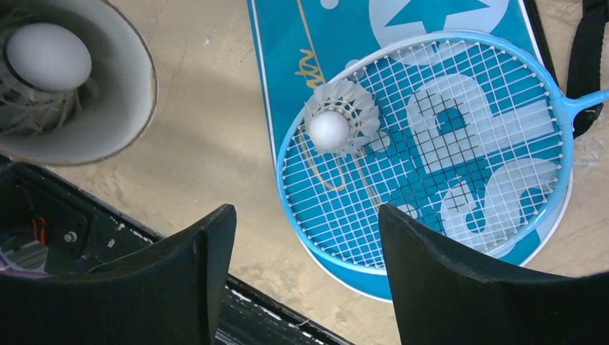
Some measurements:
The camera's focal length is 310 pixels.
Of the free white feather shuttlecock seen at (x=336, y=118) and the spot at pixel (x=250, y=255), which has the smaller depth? free white feather shuttlecock seen at (x=336, y=118)
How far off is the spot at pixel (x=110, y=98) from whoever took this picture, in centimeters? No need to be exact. 15
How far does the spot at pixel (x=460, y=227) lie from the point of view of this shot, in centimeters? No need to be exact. 27
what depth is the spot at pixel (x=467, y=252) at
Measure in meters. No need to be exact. 0.09
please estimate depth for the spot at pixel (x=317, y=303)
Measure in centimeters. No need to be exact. 34
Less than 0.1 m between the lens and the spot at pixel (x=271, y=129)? no
